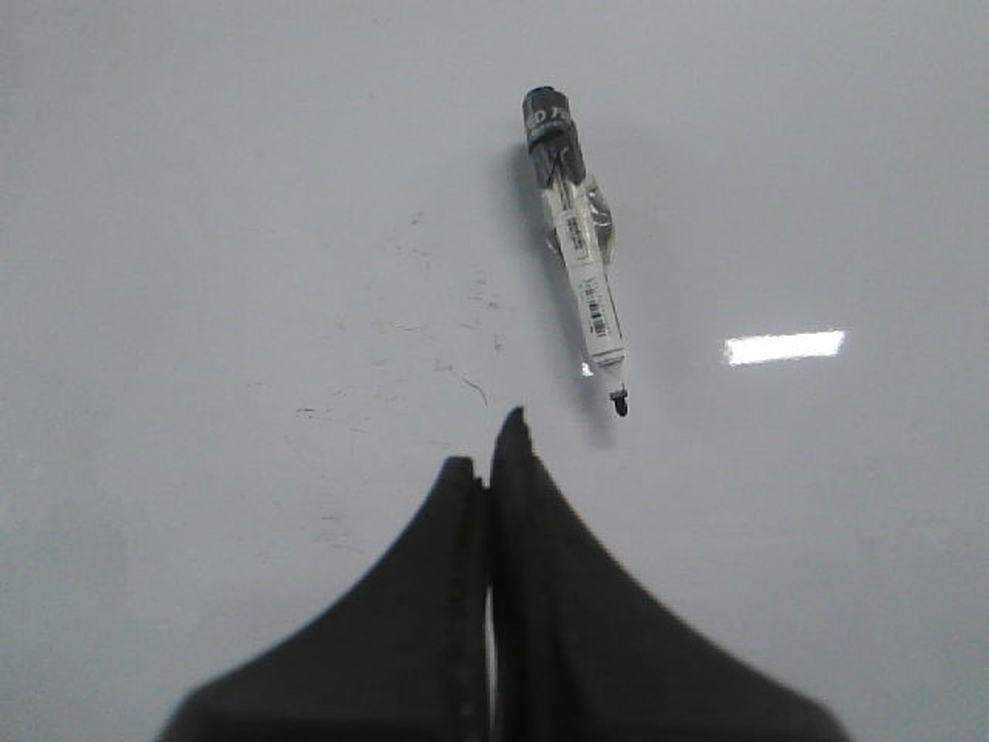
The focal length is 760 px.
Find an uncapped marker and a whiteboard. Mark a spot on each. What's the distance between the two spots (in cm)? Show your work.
Uncapped marker: at (578, 255), depth ≈ 30.6 cm
Whiteboard: at (186, 187), depth ≈ 34.7 cm
Gap in the image plane ≈ 17.8 cm
Depth gap = 34.7 − 30.6 = 4.1 cm
Distance = √(gap in the image plane² + depth gap²) = √(17.8² + 4.1²) = 18.3 cm
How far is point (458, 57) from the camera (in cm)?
34.7
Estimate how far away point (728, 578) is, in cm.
31.3
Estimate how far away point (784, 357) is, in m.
0.322
